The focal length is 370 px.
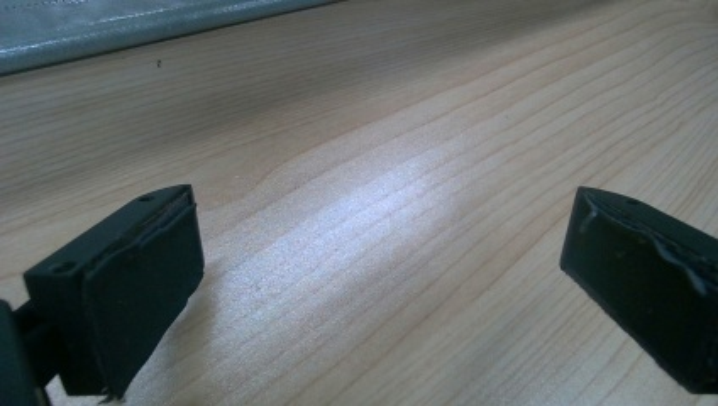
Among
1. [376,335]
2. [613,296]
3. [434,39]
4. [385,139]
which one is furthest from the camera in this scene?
[434,39]

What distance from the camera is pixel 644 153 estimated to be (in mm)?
179

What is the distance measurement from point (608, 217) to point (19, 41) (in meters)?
0.19

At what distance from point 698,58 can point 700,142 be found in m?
0.09

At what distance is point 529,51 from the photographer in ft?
0.66

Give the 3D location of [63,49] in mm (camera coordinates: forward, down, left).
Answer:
(132, -56, 107)

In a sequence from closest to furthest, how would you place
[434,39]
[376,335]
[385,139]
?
[376,335] < [385,139] < [434,39]

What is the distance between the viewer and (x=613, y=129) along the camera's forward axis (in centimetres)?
18.2

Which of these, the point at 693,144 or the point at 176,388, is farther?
the point at 693,144

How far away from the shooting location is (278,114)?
14.4cm

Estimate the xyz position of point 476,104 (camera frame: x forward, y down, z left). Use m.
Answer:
(0.171, -0.046, -0.055)

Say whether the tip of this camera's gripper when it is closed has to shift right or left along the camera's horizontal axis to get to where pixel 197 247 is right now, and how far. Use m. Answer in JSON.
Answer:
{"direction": "left", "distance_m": 0.044}

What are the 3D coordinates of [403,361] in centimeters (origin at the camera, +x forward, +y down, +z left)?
(10.9, 4.7, -1.3)

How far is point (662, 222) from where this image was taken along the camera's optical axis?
70mm

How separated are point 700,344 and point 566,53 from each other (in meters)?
0.19

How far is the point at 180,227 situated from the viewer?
0.08 meters

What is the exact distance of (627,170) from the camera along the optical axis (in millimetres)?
170

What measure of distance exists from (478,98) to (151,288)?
15.5 cm

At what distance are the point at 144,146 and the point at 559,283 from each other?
0.15 metres

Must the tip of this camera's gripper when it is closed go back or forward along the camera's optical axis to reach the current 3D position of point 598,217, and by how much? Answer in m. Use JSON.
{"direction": "back", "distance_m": 0.031}

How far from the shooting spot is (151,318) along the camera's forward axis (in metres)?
0.07

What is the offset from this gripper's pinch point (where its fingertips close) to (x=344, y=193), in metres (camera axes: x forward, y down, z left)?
(0.025, 0.001, 0.010)

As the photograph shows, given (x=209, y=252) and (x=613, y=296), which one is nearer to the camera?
(x=613, y=296)

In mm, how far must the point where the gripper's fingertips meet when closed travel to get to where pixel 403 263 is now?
32

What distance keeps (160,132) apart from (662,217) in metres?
0.14

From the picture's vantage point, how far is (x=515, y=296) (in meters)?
0.13
